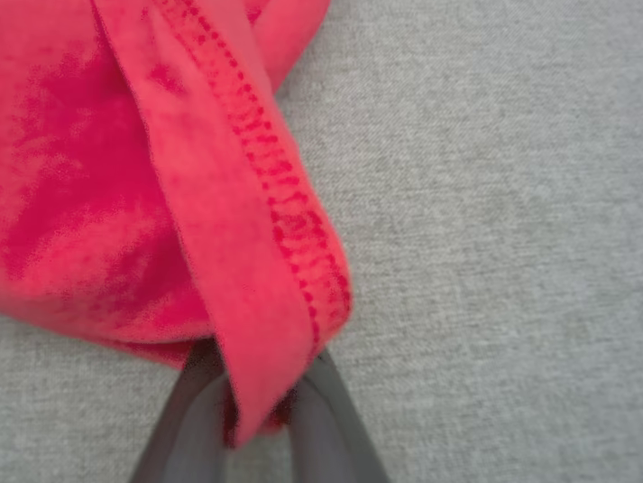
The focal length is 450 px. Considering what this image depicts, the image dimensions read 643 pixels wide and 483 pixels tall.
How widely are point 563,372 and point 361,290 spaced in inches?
1.78

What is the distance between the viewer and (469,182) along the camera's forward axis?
0.12 metres

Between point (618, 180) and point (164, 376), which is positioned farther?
point (618, 180)

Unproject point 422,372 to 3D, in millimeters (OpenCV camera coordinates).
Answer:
(21, 28, 99)

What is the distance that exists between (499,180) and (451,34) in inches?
2.30

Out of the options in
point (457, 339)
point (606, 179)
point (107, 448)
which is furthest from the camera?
point (606, 179)

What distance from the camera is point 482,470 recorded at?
9.2 centimetres

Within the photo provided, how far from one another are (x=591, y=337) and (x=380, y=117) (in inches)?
2.94

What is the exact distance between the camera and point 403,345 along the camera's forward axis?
0.10 m

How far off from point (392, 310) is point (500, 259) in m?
0.03

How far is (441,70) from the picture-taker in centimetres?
14.5

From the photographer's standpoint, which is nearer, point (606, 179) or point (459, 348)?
point (459, 348)

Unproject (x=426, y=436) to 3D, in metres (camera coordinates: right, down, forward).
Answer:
(0.021, 0.039, 0.093)

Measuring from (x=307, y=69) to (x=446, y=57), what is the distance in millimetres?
44

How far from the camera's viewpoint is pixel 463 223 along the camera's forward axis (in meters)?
0.12

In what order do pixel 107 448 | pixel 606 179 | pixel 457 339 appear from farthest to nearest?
pixel 606 179 → pixel 457 339 → pixel 107 448

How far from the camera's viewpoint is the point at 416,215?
11.8cm

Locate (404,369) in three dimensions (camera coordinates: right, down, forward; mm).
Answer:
(17, 28, 99)

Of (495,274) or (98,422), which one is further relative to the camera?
(495,274)

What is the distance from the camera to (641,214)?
0.413 feet

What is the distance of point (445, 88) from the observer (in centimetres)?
14.1

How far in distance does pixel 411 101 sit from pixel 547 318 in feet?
0.23

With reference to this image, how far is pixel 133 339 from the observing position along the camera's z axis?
0.280 ft
